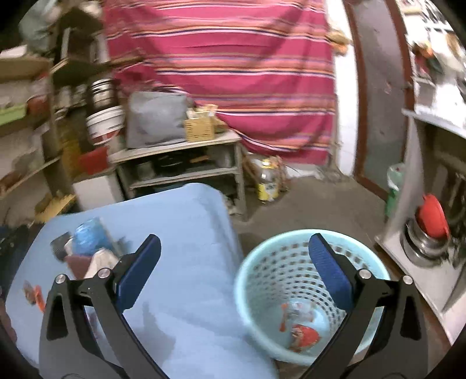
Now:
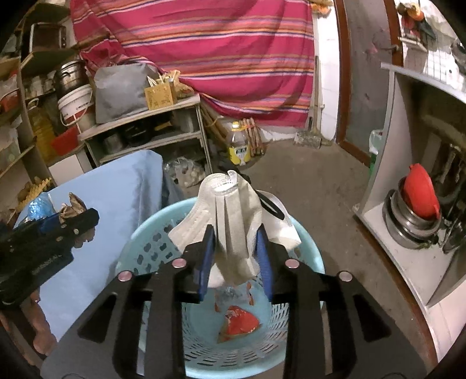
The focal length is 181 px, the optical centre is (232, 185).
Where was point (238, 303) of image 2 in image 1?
[300, 322]
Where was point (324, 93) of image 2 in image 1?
[343, 131]
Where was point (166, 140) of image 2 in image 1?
[202, 173]
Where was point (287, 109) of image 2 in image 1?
[310, 147]
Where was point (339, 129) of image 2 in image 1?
[356, 166]
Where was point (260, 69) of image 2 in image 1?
[288, 108]
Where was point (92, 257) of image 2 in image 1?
[181, 291]
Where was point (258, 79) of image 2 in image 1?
[285, 118]
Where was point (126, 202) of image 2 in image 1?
[206, 236]
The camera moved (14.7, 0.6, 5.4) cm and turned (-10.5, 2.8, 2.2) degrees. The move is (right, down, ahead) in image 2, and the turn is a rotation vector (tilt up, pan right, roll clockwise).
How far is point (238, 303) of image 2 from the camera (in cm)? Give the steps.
Match in image 1: (300, 322)
Lens distortion: too large to triangulate
Depth by eye ~ 32.8 cm
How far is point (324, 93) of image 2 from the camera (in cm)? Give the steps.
Match in image 1: (343, 131)
Lens distortion: too large to triangulate
Depth by eye ~ 134.6 cm
